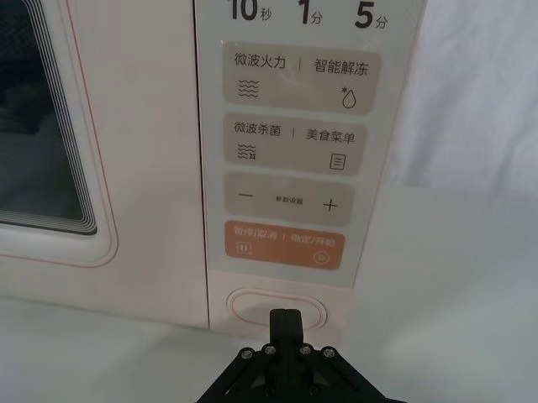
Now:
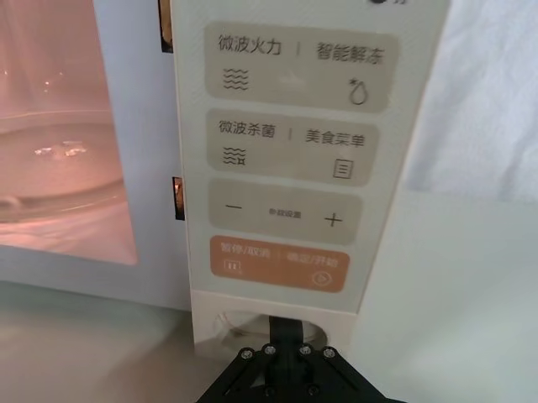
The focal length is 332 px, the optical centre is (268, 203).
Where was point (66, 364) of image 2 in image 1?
[96, 340]
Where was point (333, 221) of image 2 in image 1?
[330, 206]
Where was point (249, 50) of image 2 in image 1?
[259, 65]
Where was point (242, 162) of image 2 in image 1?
[253, 157]
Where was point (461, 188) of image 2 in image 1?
[457, 184]
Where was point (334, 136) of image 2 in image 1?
[329, 134]
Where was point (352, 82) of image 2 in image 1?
[344, 90]
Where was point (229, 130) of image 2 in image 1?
[242, 130]
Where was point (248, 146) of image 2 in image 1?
[258, 143]
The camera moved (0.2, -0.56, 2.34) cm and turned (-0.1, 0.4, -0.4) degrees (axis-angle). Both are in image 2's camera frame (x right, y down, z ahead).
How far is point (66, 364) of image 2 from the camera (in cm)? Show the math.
In image 1: (96, 340)
Lens distortion: small
Without the rotation = (96, 340) rotated by (0.1, -0.4, 0.4) degrees = (92, 339)
Shift in x = 92 - 66 = 26 px
Pixels from centre = 92 - 268 = -176 px
Depth = (focal length * move right - pixels from centre * move ahead) / shift = (332 * 0.2 - (-176) * 2.34) / 26 = (66.4 - (-411.84)) / 26 = 478.24 / 26 = 18.4 cm
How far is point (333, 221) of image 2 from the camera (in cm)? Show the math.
In image 1: (330, 206)
Lens distortion: small
Without the rotation = (330, 206) rotated by (0.1, -0.4, 0.4) degrees = (328, 206)
Shift in y = 206 - 221 = -15 px
Pixels from centre = 206 - 203 = 3 px
Depth = (focal length * move down - pixels from centre * move ahead) / shift = (332 * (-0.56) - 3 * 2.34) / (-15) = (-185.92 - 7.02) / (-15) = -192.94 / (-15) = 12.9 cm
